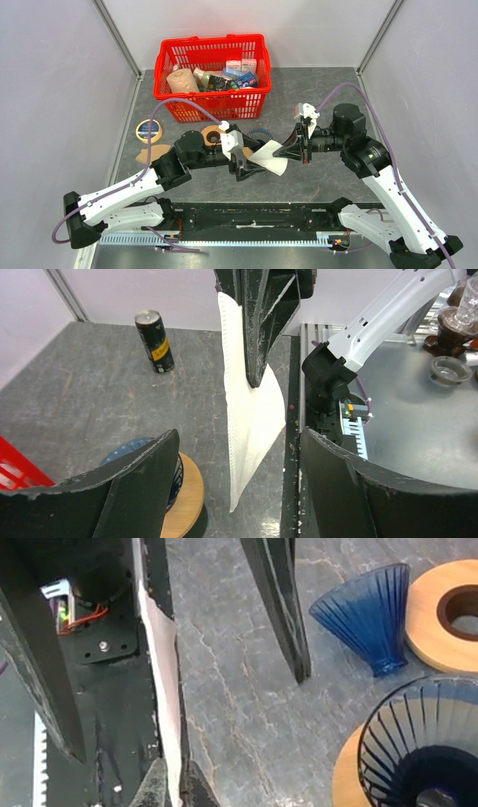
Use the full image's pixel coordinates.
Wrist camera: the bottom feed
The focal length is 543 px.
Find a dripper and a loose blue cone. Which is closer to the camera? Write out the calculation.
Dripper: at (458, 776), depth ≈ 31.1 cm
Loose blue cone: at (368, 611), depth ≈ 45.9 cm
Compare the depths: 31.1 < 45.9
Answer: dripper
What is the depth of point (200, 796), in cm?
11.4
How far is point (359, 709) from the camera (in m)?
0.487
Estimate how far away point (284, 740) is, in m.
0.490
